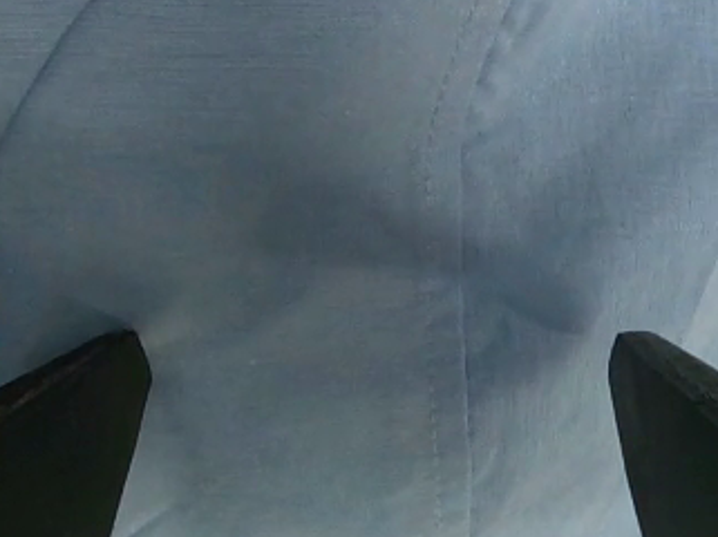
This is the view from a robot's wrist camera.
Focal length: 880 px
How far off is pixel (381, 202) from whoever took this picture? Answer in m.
0.149 meters.
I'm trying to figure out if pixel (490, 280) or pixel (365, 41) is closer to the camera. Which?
Pixel (365, 41), by the look of it.
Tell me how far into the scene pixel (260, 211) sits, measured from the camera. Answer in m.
It's 0.141 meters away.
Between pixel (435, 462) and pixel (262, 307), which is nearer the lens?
Pixel (262, 307) is nearer the lens.
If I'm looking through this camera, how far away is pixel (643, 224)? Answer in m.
It's 0.166 meters away.
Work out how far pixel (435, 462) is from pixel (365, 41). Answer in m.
The distance is about 0.082 meters.
